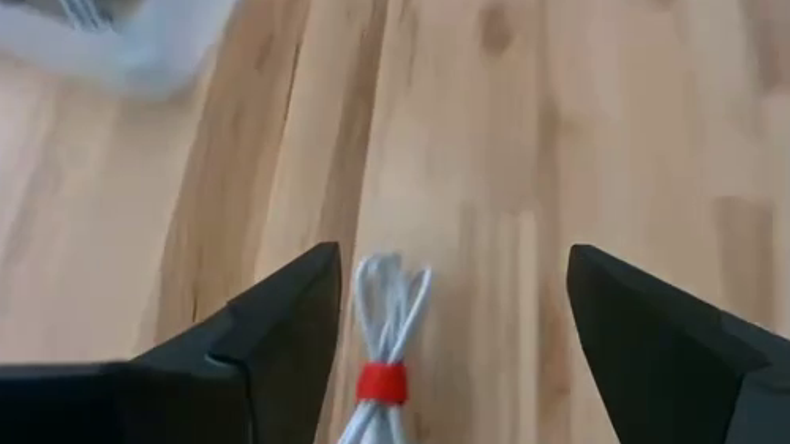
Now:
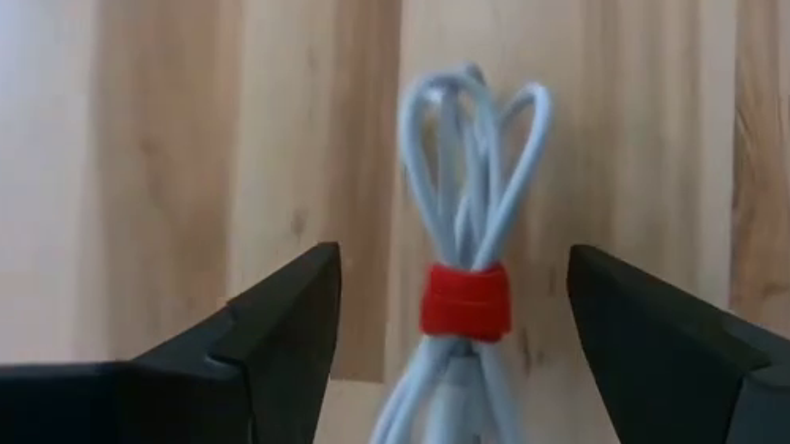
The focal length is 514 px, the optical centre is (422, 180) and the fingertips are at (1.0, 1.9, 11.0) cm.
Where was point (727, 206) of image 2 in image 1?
[534, 347]
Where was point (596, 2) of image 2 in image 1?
[464, 223]
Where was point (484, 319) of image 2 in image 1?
[392, 391]
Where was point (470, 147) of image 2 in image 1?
[389, 298]
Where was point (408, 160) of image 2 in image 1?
[356, 302]
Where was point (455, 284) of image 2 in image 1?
[377, 372]
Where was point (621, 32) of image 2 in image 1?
[477, 241]
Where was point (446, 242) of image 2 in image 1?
[374, 349]
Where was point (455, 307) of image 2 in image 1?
[376, 384]
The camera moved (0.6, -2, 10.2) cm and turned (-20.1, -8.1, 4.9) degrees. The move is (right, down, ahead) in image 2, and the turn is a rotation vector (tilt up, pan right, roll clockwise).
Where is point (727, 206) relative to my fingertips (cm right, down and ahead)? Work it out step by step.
Same point in image 1: (534, 347)
Lens distortion: small
Without the rotation = (534, 347) rotated by (20.1, 8.1, -4.9) degrees = (613, 151)
Shift in x = 613 - 727 = -114 px
Pixels from centre = 613 - 422 = 191 px
Depth = (focal length * move right - pixels from centre * move ahead) / shift = (514 * 0.6 - 191 * 10.2) / (-114) = (308.4 - 1948.2) / (-114) = -1639.8 / (-114) = 14.4 cm
Right of the camera ~ 8.7 cm
Down from the camera ~ 0.7 cm
Offset = (right, down, depth) - fingertips = (8.7, 0.7, 14.4) - (1.0, 1.9, 11.0) = (7.7, -1.2, 3.4) cm
Between the fingers? no
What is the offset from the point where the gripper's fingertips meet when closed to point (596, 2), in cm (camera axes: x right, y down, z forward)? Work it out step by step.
Same point in image 1: (464, 223)
Lens distortion: small
Without the rotation = (464, 223) rotated by (20.1, 8.1, -4.9) degrees = (538, 31)
Shift in x = 538 - 596 = -58 px
Pixels from centre = 538 - 422 = 116 px
Depth = (focal length * move right - pixels from centre * move ahead) / shift = (514 * 0.6 - 116 * 10.2) / (-58) = (308.4 - 1183.2) / (-58) = -874.8 / (-58) = 15.1 cm
Right of the camera = (x - centre x) * depth / focal length = (596 - 422) * 15.1 / 514 = 5.1 cm
Down from the camera = (y - centre y) * depth / focal length = (2 - 180) * 15.1 / 514 = -5.2 cm
Offset = (right, down, depth) - fingertips = (5.1, -5.2, 15.1) - (1.0, 1.9, 11.0) = (4.1, -7.1, 4.1) cm
Between the fingers? no
